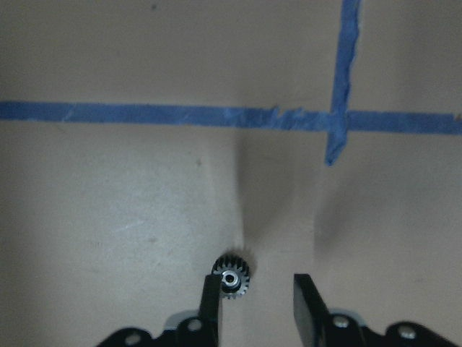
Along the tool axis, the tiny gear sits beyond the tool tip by 23 mm.
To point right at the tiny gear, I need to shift 12 mm left and 4 mm up.
